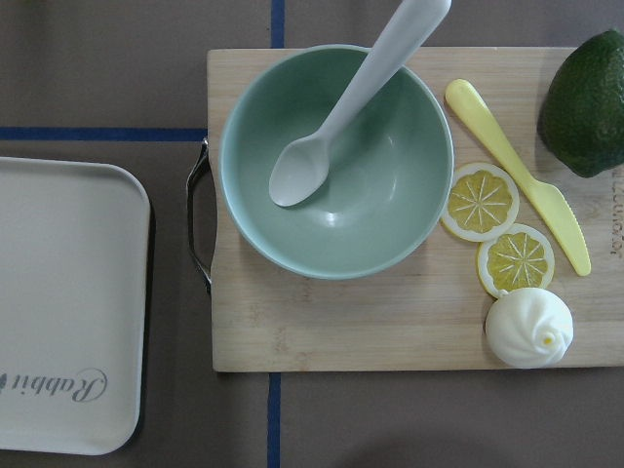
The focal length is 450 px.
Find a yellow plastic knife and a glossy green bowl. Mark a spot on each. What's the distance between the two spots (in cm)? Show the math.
Yellow plastic knife: at (462, 97), depth ≈ 32.7 cm
Glossy green bowl: at (377, 205), depth ≈ 30.4 cm
Difference across the image ≈ 10.3 cm
Depth difference = 32.7 - 30.4 = 2.3 cm
Distance = sqrt(difference across the image^2 + depth difference^2) = sqrt(10.3^2 + 2.3^2) = 10.6 cm
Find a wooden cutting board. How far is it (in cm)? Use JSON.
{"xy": [408, 317], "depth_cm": 33.7}
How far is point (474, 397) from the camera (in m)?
0.35
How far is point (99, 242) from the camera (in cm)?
34.7
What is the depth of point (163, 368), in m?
0.35
